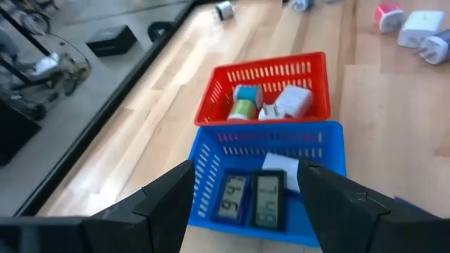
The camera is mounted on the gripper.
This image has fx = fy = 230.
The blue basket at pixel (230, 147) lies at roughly 28.5 centimetres from the camera.
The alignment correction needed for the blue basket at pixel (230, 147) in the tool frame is 0.7 centimetres to the left and 6.3 centimetres down.
